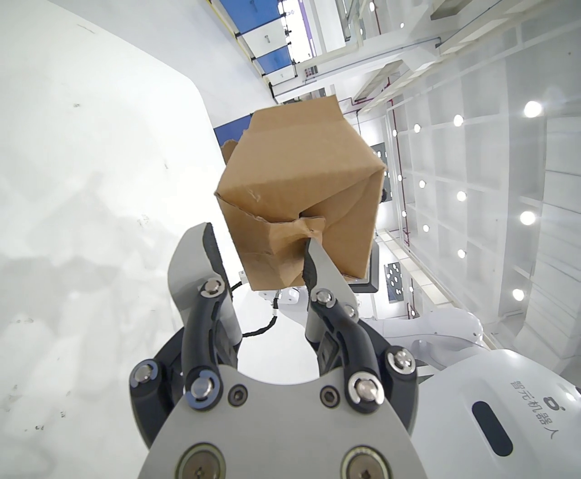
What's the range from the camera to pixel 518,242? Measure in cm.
340.4 cm
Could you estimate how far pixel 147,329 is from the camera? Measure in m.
0.289 m
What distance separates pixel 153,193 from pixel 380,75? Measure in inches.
301.6 in
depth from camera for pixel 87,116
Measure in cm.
26.5 cm
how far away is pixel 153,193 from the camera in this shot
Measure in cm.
35.7 cm
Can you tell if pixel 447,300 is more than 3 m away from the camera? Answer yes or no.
Yes
